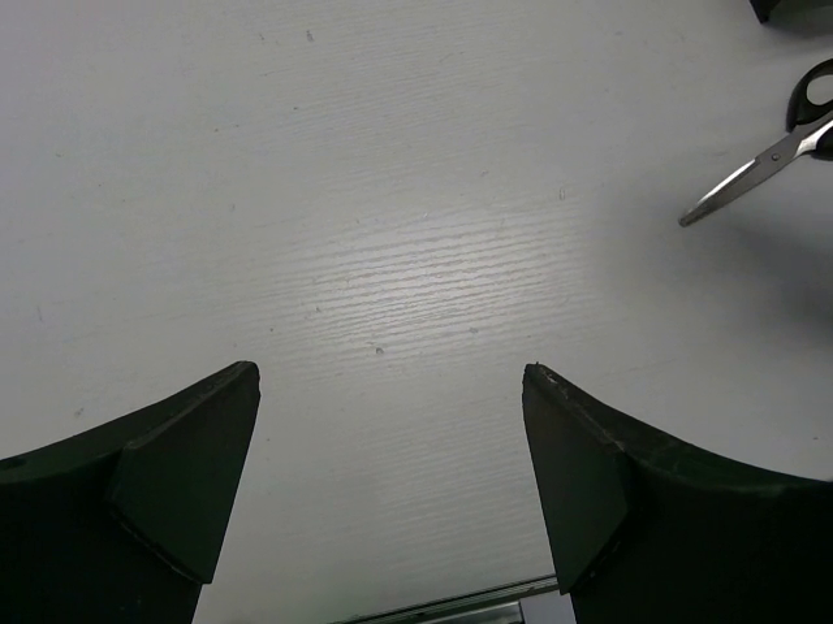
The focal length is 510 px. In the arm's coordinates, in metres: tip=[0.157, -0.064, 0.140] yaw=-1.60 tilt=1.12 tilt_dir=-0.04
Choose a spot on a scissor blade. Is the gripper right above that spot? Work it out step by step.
Scissor blade: pixel (771, 161)
Where the gripper would land: (392, 404)
Gap right in the image ~ 0.226 m
Gap up in the image ~ 0.145 m
Image right, in the arm's axes = (cos(yaw), sin(yaw)) = (cos(-1.60), sin(-1.60)) = (-0.029, -1.000)
Image up, in the arm's axes = (-sin(yaw), cos(yaw)) = (1.000, -0.029)
Move = gap right * image right + gap up * image up = 0.226 * (-0.029, -1.000) + 0.145 * (1.000, -0.029) = (0.138, -0.230) m
Goal = tip + move = (0.157, -0.064) + (0.138, -0.230) = (0.295, -0.294) m
Length of the move = sqrt(0.138**2 + (-0.230)**2) = 0.268 m
Lined up (within 0.02 m)? 0.268 >= 0.02, so no
